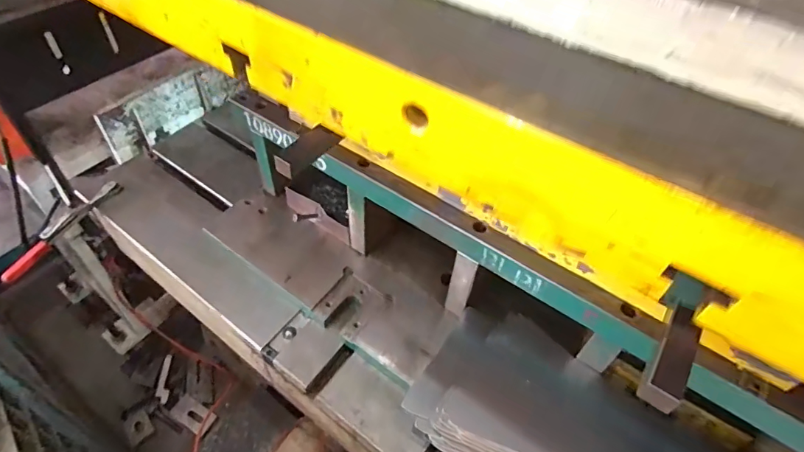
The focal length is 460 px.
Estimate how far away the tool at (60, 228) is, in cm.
92.0
